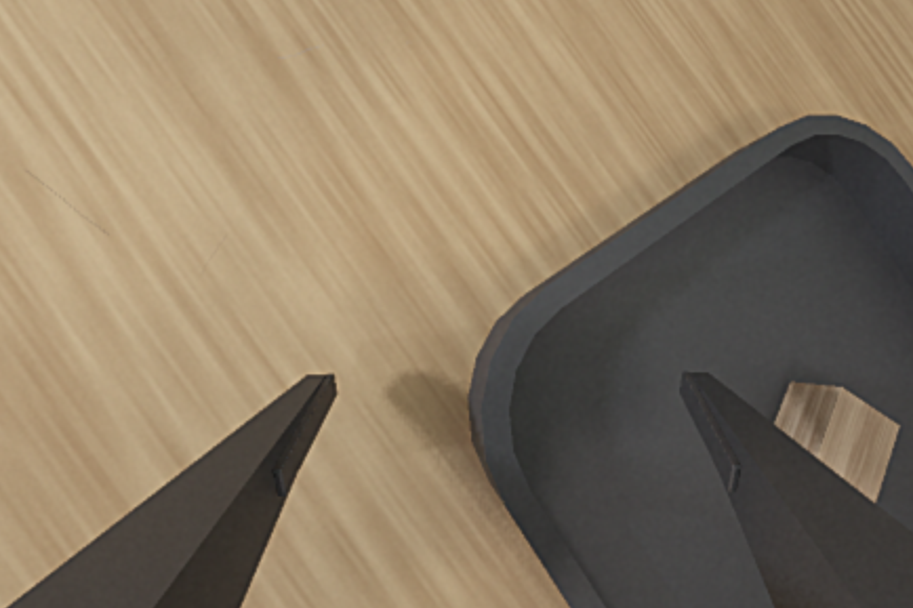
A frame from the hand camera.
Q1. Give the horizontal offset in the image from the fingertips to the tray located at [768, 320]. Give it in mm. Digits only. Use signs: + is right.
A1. +91

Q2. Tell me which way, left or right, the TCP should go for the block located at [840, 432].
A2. right

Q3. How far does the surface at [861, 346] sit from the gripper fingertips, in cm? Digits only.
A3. 13.9

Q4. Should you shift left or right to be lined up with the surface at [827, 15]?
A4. right

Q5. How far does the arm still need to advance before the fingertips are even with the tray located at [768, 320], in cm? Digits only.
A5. 4.5

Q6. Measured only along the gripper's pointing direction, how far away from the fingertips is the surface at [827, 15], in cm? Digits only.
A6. 12.3

